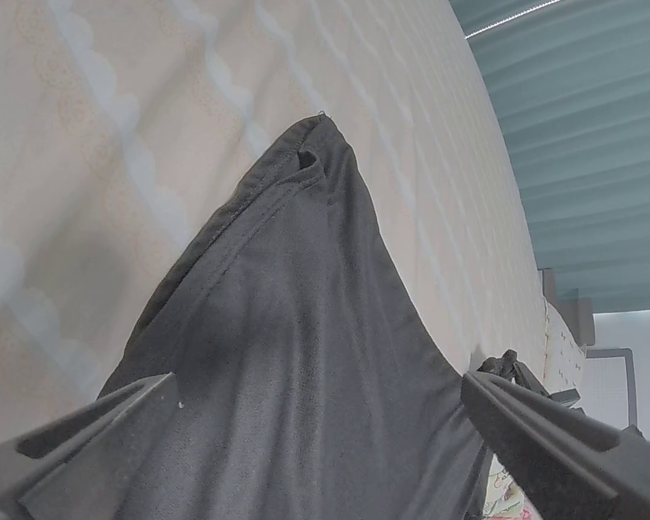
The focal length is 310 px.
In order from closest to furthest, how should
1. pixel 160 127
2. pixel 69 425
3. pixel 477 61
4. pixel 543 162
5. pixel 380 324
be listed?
pixel 69 425 → pixel 160 127 → pixel 380 324 → pixel 477 61 → pixel 543 162

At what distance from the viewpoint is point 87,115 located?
0.361ft

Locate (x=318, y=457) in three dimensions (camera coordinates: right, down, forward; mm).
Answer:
(-4, 136, 195)

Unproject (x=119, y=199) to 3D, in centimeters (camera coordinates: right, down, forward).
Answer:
(-9.4, -2.6, 12.3)

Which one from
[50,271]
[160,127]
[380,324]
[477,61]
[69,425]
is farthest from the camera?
[477,61]

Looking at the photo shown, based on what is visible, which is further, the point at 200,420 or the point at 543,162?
the point at 543,162

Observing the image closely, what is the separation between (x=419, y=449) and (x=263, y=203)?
11.85 inches

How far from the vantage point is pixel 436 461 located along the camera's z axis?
0.33m

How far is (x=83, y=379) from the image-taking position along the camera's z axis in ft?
0.35

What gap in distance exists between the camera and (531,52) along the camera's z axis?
3.228ft

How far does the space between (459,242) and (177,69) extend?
418 mm

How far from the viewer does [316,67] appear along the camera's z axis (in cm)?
23.4

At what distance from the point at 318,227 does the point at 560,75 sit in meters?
1.47

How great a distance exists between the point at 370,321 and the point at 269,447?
11.9 centimetres

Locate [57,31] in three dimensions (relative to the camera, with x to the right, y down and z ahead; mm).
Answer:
(-130, -106, 94)

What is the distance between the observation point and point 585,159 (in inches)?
44.44

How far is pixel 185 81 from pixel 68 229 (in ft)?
0.33

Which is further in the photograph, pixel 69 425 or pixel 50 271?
pixel 50 271

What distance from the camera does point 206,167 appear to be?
0.16 m

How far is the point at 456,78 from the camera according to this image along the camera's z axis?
608 millimetres

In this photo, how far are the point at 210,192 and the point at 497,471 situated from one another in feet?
2.11

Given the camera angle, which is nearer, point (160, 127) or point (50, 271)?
point (50, 271)

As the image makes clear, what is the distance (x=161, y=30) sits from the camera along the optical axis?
136 mm
